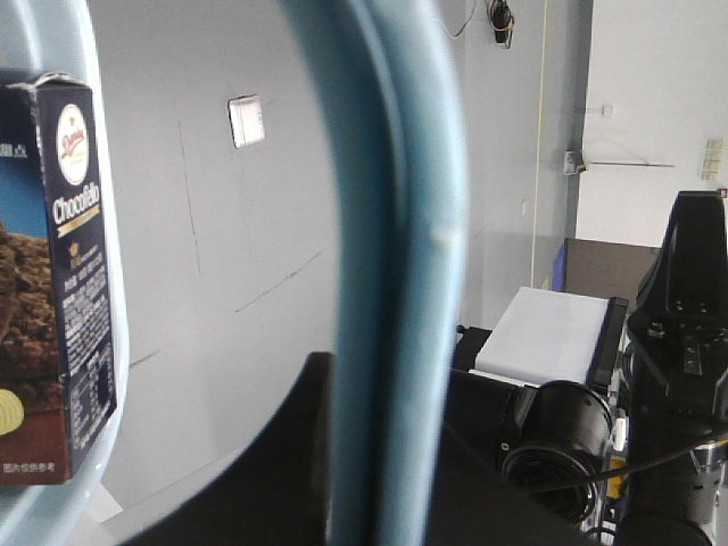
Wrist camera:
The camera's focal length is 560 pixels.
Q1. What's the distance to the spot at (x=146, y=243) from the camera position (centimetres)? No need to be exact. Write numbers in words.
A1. One hundred twenty-three centimetres

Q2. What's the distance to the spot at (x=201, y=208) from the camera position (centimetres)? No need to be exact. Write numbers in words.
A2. One hundred thirty-seven centimetres

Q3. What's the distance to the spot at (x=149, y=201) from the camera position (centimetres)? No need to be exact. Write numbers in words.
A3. One hundred twenty-three centimetres

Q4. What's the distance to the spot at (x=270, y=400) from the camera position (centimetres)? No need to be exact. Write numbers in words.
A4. One hundred seventy centimetres

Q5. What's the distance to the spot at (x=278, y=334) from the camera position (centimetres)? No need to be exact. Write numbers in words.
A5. One hundred seventy centimetres

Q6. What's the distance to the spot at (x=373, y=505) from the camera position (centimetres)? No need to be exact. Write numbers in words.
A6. Eight centimetres

